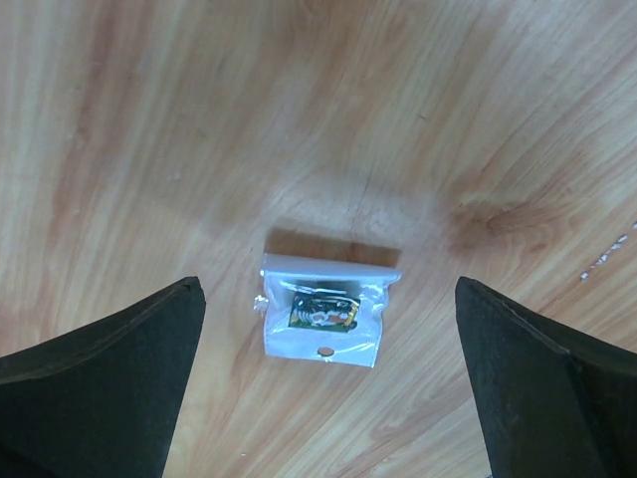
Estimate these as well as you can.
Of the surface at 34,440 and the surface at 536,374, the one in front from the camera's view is the surface at 34,440.
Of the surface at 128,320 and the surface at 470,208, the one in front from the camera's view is the surface at 128,320.
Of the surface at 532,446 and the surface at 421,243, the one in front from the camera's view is the surface at 532,446.
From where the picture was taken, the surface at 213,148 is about 14cm away.
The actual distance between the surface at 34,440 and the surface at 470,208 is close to 13cm.
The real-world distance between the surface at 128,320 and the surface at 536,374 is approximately 9cm.
